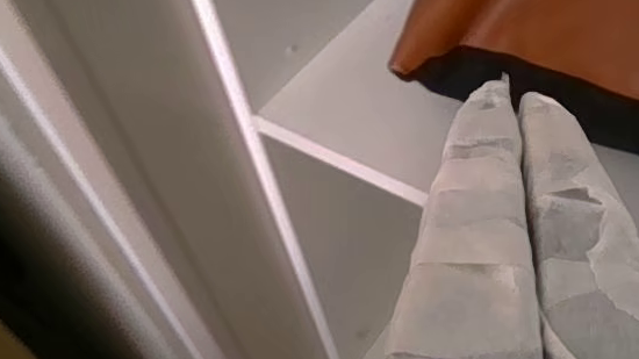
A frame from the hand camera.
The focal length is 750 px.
Compute the depth of the spot at column 271, row 151 in camera coordinates. Report lengths in inches.
24.6 inches
Verify: the spot at column 310, row 109 has smaller depth from the camera than the spot at column 50, row 29. Write 1 for yes and 0 for no.
0
How far apart are the spot at column 36, row 84 and the spot at column 350, row 349 in real space, point to point? Report lengths in inches.
21.8 inches
